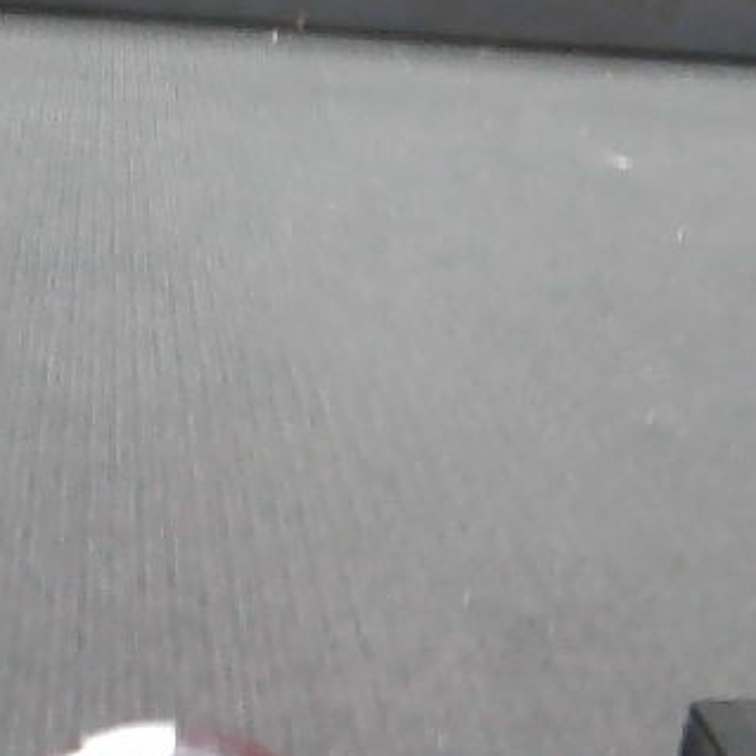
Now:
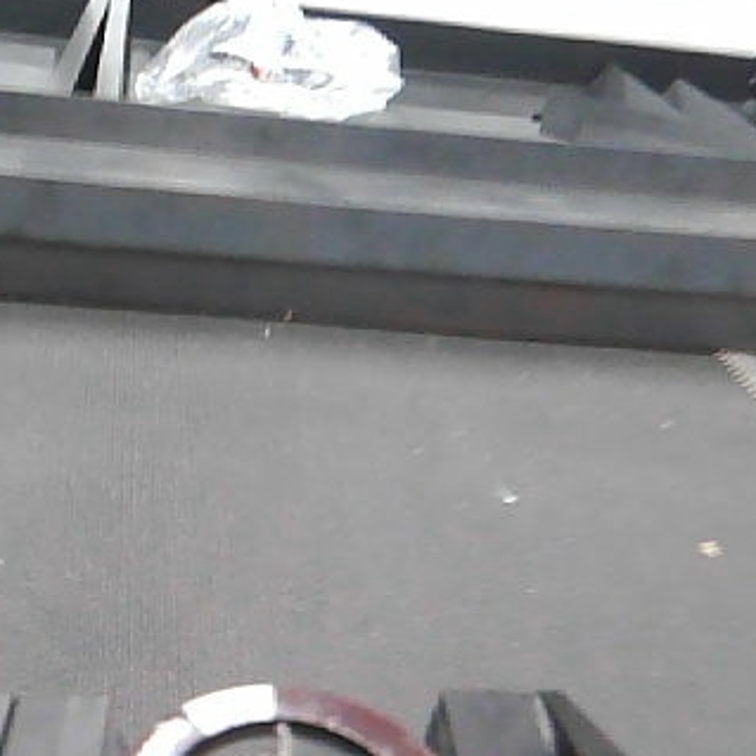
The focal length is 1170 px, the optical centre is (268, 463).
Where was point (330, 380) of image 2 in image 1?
[363, 76]
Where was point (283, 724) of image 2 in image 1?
moved
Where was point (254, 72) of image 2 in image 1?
out of view
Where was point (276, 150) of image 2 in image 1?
out of view
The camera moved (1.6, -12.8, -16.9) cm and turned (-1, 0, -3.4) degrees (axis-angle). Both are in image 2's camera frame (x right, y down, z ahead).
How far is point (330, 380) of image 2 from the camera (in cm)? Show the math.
Same point in image 1: (363, 76)
Lens distortion: small
With the camera's turn undone = (363, 76) rotated by (1, 0, 3.4) degrees = (387, 60)
Shift in y = 60 - 380 = -320 px
Pixels from centre = 60 - 463 = -403 px
Depth = (focal length * move down - pixels from centre * move ahead) / shift = (1170 * (-12.8) - (-403) * (-16.9)) / (-320) = (-14976 - 6810.7) / (-320) = -21786.7 / (-320) = 68.1 cm
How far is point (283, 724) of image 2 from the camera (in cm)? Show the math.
Same point in image 1: it moved, so can't triangulate
Depth: about 10.1 cm
